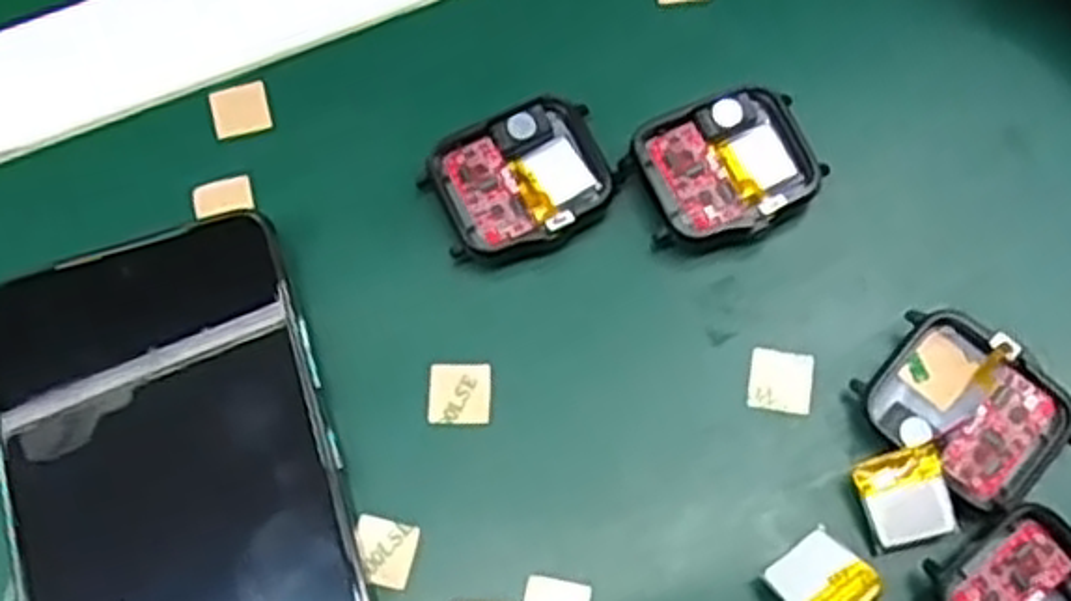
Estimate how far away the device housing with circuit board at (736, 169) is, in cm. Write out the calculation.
Edges: (654, 246), (826, 163)
Physical size: about 5.1 cm
Apparent size = sqrt((826 - 654)^2 + (246 - 163)^2) = 191 px
Focal length: about 1140 px
Distance = focal length * physical size / apparent size = 1140 * 5.1 / 191 = 30.4 cm
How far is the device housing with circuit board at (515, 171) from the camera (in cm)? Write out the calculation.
Edges: (416, 187), (588, 111)
Physical size: about 5.0 cm
Apparent size = sqrt((588 - 416)^2 + (187 - 111)^2) = 188 px
Distance = focal length * physical size / apparent size = 1140 * 5.0 / 188 = 30.3 cm
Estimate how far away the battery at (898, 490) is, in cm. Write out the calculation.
Edges: (891, 451), (917, 542)
Physical size: about 2.2 cm
Apparent size = sqrt((917 - 891)^2 + (542 - 451)^2) = 95 px
Distance = focal length * physical size / apparent size = 1140 * 2.2 / 95 = 26.4 cm
